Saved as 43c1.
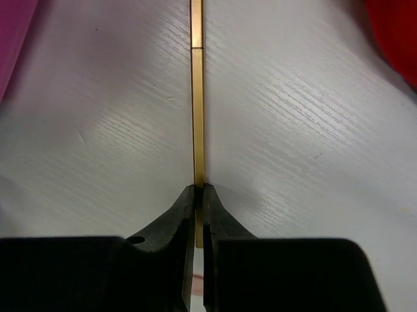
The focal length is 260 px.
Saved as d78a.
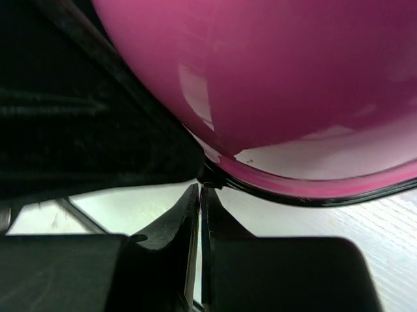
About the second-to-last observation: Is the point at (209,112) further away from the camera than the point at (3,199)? Nope
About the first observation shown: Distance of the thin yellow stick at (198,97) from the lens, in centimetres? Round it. 13
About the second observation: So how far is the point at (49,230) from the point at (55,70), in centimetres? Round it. 29
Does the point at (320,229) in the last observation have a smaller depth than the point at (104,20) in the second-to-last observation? Nope
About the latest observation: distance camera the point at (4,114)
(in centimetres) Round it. 6
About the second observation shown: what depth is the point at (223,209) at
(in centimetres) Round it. 11
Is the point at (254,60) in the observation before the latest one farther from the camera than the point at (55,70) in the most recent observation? Yep
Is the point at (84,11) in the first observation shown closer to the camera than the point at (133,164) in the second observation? Nope
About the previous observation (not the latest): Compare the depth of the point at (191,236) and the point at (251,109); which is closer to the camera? point at (191,236)
